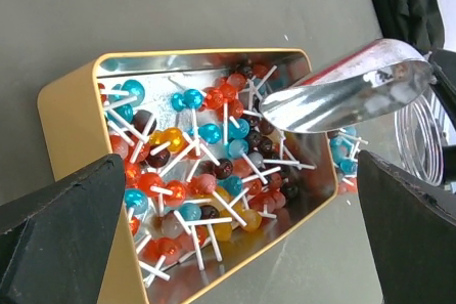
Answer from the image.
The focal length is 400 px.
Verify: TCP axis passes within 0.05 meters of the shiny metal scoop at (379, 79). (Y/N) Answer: N
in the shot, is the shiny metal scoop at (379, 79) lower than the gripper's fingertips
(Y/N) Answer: N.
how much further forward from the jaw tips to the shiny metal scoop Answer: 0.093 meters ahead.
